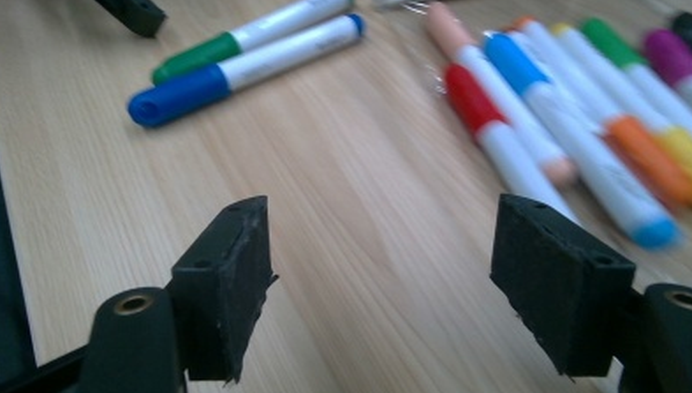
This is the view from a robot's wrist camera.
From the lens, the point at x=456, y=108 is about 0.194 meters away.
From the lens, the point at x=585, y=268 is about 0.068 meters away.
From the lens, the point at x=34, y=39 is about 0.218 meters away.
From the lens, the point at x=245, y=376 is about 0.130 meters away.
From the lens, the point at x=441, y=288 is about 0.149 meters away.
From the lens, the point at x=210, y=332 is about 0.068 meters away.
